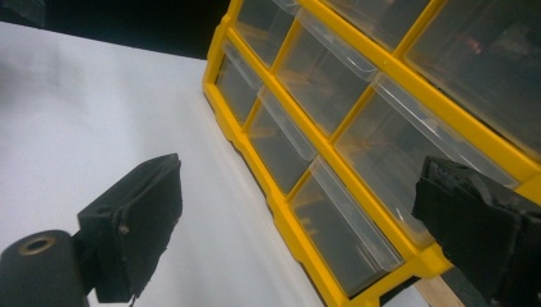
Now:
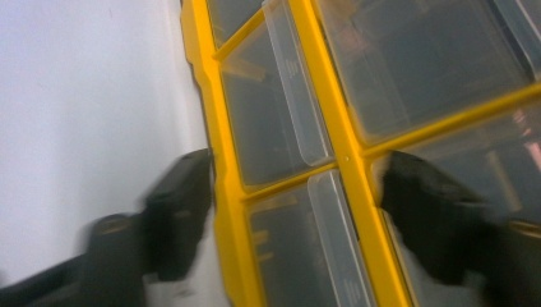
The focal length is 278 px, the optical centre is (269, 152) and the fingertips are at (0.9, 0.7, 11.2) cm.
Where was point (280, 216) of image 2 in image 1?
[314, 207]
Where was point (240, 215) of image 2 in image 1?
[288, 211]
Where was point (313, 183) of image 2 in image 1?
[314, 170]
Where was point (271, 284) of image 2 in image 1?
[321, 244]
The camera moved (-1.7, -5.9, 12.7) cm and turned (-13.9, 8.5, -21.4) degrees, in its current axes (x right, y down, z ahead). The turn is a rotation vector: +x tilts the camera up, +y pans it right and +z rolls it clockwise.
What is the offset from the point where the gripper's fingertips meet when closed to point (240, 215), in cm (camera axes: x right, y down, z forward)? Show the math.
Same point in image 1: (288, 211)
Lens distortion: small
With the camera's turn undone = (288, 211) rotated by (13.9, -8.5, 21.4) degrees = (237, 139)
Shift in y = 139 - 215 = -76 px
Pixels from centre = 139 - 152 = -13 px
Depth = (focal length * move down - pixels from centre * move ahead) / shift = (278 * (-5.9) - (-13) * 12.7) / (-76) = (-1640.2 - (-165.1)) / (-76) = -1475.1 / (-76) = 19.4 cm
Right of the camera = (x - centre x) * depth / focal length = (240 - 269) * 19.4 / 278 = -2.0 cm
Down from the camera = (y - centre y) * depth / focal length = (215 - 152) * 19.4 / 278 = 4.4 cm
From the fingertips = (right, down, depth) - fingertips = (-2.0, 4.4, 19.4) - (0.9, 0.7, 11.2) = (-2.9, 3.7, 8.2) cm
Between the fingers? no
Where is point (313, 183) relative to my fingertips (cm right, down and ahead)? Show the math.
Same point in image 1: (314, 170)
Lens distortion: small
With the camera's turn undone = (314, 170) rotated by (13.9, -8.5, 21.4) degrees = (276, 111)
Shift in y = 111 - 183 = -72 px
Pixels from centre = 111 - 152 = -41 px
Depth = (focal length * move down - pixels from centre * move ahead) / shift = (278 * (-5.9) - (-41) * 12.7) / (-72) = (-1640.2 - (-520.7)) / (-72) = -1119.5 / (-72) = 15.5 cm
Right of the camera = (x - centre x) * depth / focal length = (313 - 269) * 15.5 / 278 = 2.5 cm
Down from the camera = (y - centre y) * depth / focal length = (183 - 152) * 15.5 / 278 = 1.7 cm
From the fingertips = (right, down, depth) - fingertips = (2.5, 1.7, 15.5) - (0.9, 0.7, 11.2) = (1.6, 1.0, 4.3) cm
Between the fingers? no
